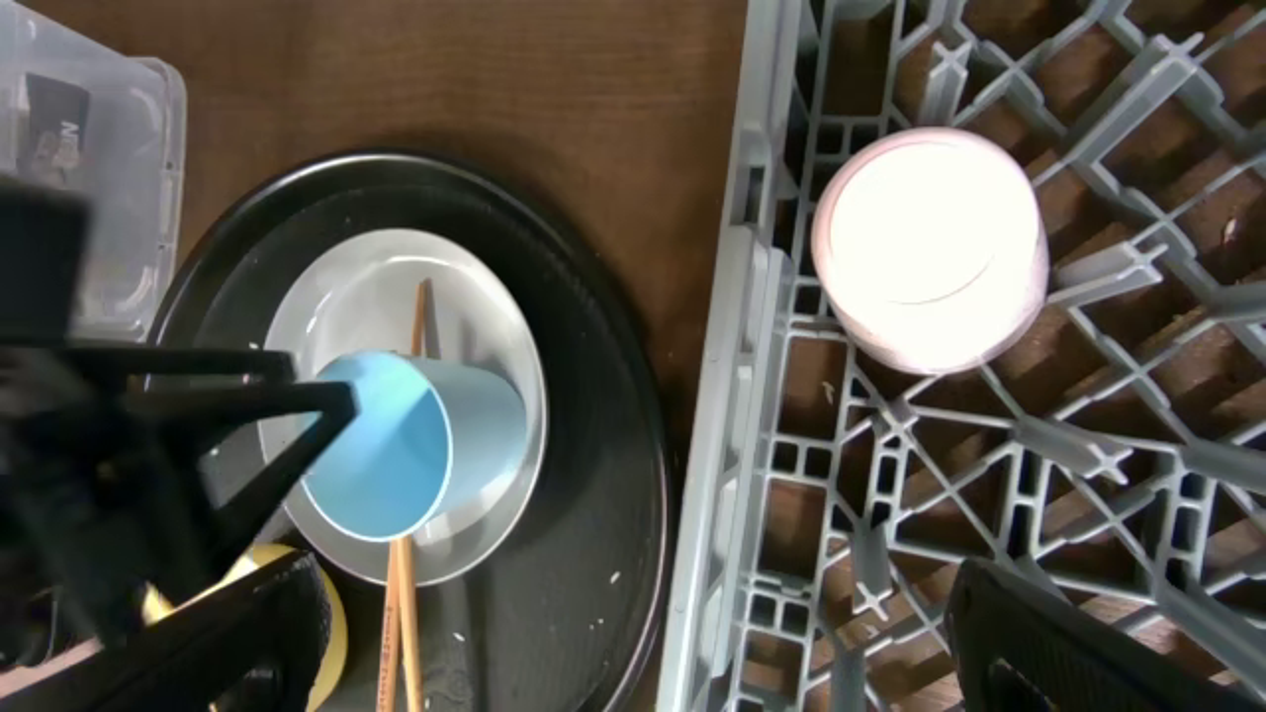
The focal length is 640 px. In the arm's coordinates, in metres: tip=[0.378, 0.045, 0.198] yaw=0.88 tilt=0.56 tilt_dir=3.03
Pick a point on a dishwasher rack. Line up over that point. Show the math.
Dishwasher rack: at (792, 455)
Spot straight below the gripper: (768, 457)
Gap right in the image ≈ 0.007 m
Gap up in the image ≈ -0.002 m
Image right, in the arm's axes = (cos(yaw), sin(yaw)) = (cos(0.88), sin(0.88)) = (0.637, 0.771)
Image up, in the arm's axes = (-sin(yaw), cos(yaw)) = (-0.771, 0.637)
Move = gap right * image right + gap up * image up = 0.007 * (0.637, 0.771) + (-0.002) * (-0.771, 0.637) = (0.006, 0.004) m
New position = tip + move = (0.378, 0.045) + (0.006, 0.004) = (0.384, 0.049) m
Distance to move = sqrt(0.006^2 + 0.004^2) = 0.007 m
Lined up to begin with (within 0.02 m)? 0.007 < 0.02, so yes
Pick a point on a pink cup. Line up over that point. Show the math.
Pink cup: at (930, 246)
Spot straight below the gripper: (768, 457)
Gap right in the image ≈ 0.053 m
Gap up in the image ≈ 0.067 m
Image right, in the arm's axes = (cos(yaw), sin(yaw)) = (cos(0.88), sin(0.88)) = (0.637, 0.771)
Image up, in the arm's axes = (-sin(yaw), cos(yaw)) = (-0.771, 0.637)
Move = gap right * image right + gap up * image up = 0.053 * (0.637, 0.771) + 0.067 * (-0.771, 0.637) = (-0.018, 0.084) m
New position = tip + move = (0.378, 0.045) + (-0.018, 0.084) = (0.360, 0.129) m
Distance to move = sqrt((-0.018)^2 + 0.084^2) = 0.086 m
Lined up to begin with (within 0.02 m)? 0.086 >= 0.02, so no
